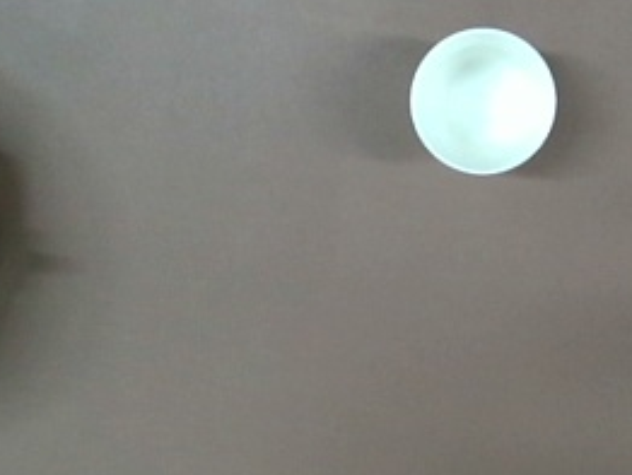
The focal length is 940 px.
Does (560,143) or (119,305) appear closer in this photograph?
(560,143)

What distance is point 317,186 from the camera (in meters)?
0.59

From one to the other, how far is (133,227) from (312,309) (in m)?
0.12

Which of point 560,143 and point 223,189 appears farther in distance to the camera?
point 223,189

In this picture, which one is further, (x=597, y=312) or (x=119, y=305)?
(x=119, y=305)

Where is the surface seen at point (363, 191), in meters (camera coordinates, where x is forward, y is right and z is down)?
(0.587, 0.030, -0.029)

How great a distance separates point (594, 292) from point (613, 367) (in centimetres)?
5.0

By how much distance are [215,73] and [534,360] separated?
268mm

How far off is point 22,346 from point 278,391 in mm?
165

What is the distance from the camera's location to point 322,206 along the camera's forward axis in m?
0.59

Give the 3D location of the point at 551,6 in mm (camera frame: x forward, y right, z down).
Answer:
(552, 143, -142)

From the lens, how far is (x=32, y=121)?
61.2cm

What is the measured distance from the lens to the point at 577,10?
0.55m

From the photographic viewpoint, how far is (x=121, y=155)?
23.89 inches

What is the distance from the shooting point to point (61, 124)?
0.61 m

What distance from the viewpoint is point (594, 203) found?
22.25 inches

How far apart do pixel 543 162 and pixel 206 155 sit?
0.21 meters

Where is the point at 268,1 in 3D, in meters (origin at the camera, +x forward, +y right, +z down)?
(0.578, -0.028, -0.145)

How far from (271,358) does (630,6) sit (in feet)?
1.03

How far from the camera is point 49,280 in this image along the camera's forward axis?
0.63 meters

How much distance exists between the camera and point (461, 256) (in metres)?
0.58
